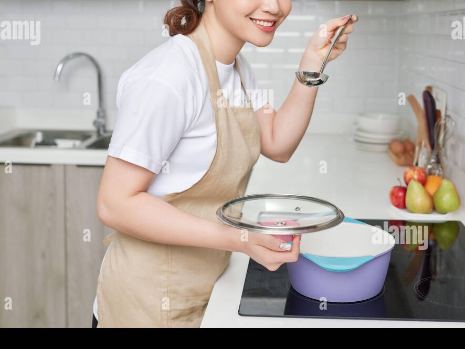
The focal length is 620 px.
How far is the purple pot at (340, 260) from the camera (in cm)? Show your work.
Edge pixels: (286, 265), (389, 265)
True span ≈ 19.8 cm
Span in the image = 389 - 286 = 103 px
Distance from the camera = focal length * true span / span in the image = 620 * 19.8 / 103 = 119.2 cm
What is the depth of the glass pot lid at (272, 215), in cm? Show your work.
Edge pixels: (216, 215), (343, 215)
True span ≈ 22.9 cm
Span in the image = 343 - 216 = 127 px
Distance from the camera = focal length * true span / span in the image = 620 * 22.9 / 127 = 111.8 cm
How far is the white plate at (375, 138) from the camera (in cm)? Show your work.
Edge pixels: (353, 132), (397, 137)
True span ≈ 19.4 cm
Span in the image = sqrt((397 - 353)^2 + (137 - 132)^2) = 44 px
Distance from the camera = focal length * true span / span in the image = 620 * 19.4 / 44 = 273.4 cm
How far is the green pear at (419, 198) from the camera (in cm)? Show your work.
Edge pixels: (414, 179), (414, 213)
True span ≈ 9.9 cm
Span in the image = 213 - 179 = 34 px
Distance from the camera = focal length * true span / span in the image = 620 * 9.9 / 34 = 180.5 cm
